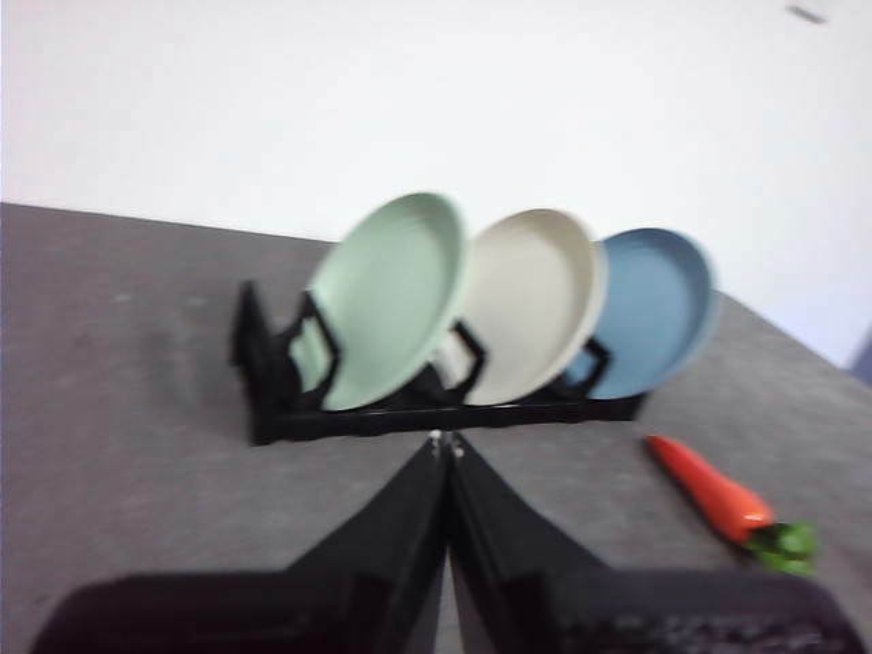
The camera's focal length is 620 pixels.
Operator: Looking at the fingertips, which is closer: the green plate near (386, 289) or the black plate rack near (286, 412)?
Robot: black plate rack
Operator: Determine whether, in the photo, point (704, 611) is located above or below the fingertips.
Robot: below
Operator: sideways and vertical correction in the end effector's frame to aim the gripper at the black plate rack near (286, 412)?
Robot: left: 12.1 cm and down: 15.3 cm
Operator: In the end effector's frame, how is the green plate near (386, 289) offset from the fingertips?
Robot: left: 5.3 cm, down: 8.7 cm and forward: 40.5 cm
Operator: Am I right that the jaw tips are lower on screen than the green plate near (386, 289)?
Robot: yes
